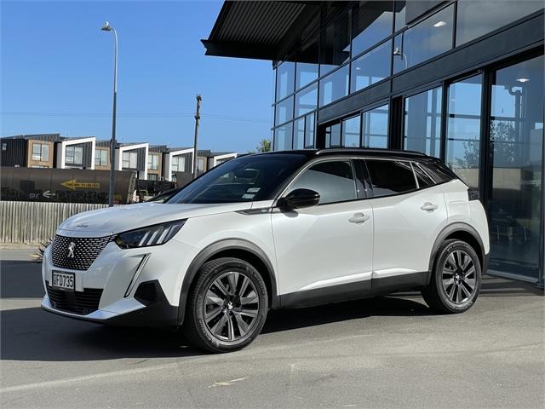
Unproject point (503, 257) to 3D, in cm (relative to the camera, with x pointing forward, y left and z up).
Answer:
(895, -370, -85)

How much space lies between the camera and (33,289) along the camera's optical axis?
27.7ft

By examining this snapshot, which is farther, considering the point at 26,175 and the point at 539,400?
the point at 26,175

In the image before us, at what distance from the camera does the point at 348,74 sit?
15.1 metres

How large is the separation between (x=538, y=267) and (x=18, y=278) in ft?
27.4

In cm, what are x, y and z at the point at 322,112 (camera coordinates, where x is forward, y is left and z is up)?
(1680, -150, 277)

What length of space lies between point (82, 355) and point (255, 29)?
15.7 meters

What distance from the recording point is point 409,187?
20.0 ft

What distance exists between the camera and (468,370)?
4375mm

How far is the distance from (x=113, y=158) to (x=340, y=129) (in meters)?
17.3

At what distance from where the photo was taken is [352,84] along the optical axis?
48.5 feet

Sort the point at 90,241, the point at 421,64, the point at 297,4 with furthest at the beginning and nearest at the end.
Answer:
the point at 297,4 → the point at 421,64 → the point at 90,241

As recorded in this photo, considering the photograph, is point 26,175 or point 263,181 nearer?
point 263,181

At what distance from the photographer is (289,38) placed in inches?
765

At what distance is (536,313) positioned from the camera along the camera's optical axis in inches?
249

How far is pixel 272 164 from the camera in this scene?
5672 millimetres

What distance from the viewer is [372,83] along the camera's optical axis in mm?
13539

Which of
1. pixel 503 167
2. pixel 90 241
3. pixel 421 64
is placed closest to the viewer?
pixel 90 241

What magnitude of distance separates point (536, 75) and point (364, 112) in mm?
6184

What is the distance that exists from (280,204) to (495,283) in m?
4.65

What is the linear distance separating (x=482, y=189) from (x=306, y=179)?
5047 millimetres

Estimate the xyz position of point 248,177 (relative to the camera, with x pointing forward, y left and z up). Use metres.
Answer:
(5.59, 0.24, 0.27)

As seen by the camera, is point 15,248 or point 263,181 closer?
point 263,181
